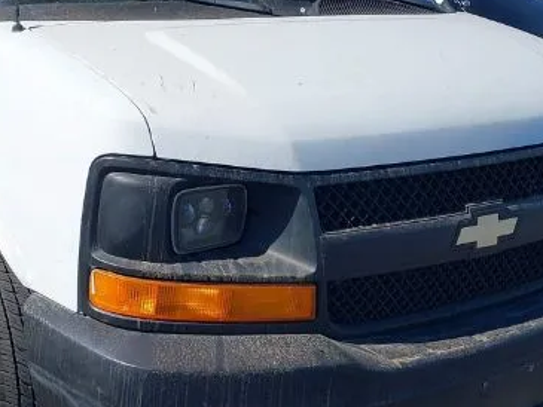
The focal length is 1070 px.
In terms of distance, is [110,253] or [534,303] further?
[534,303]

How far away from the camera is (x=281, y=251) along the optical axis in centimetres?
266

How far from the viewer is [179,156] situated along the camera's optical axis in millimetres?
2535

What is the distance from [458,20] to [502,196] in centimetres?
103

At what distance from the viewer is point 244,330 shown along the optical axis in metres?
2.63

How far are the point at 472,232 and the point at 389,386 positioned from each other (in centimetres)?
51

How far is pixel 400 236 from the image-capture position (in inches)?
109

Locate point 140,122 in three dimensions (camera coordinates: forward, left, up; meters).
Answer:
(2.52, 0.31, 0.19)

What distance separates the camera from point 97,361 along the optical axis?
2528 mm

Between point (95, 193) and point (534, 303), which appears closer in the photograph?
point (95, 193)

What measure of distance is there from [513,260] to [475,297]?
0.65 ft

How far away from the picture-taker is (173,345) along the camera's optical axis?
100 inches

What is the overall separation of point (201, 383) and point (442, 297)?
31.8 inches

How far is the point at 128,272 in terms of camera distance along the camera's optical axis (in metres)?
2.55

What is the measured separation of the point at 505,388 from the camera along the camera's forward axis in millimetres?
2972

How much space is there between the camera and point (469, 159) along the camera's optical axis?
2.93 meters

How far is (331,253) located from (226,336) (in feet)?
1.08

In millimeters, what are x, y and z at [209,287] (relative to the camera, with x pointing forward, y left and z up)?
(2591, 152, -203)

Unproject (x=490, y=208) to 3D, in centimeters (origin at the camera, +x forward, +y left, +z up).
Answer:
(298, -59, -1)

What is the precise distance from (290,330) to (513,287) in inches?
33.0

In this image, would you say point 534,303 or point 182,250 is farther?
point 534,303
